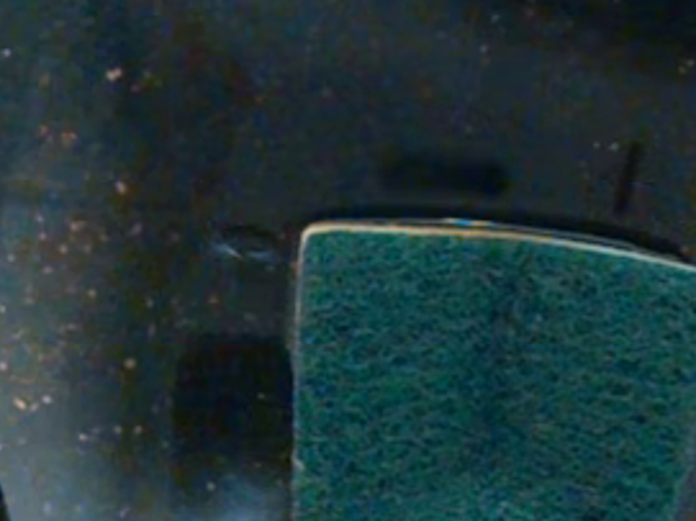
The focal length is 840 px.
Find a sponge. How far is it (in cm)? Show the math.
Location: (507, 345)
Opposite edges: (296, 453), (687, 468)
Span in pixels = sqrt((687 - 296)^2 + (468 - 453)^2) = 391 px
Real span: about 4.9 cm
Distance from the camera = focal length * real span / span in pixels = 840 * 4.9 / 391 = 10.5 cm
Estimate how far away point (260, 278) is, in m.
0.137
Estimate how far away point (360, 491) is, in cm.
10.7
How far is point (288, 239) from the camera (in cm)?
13.7
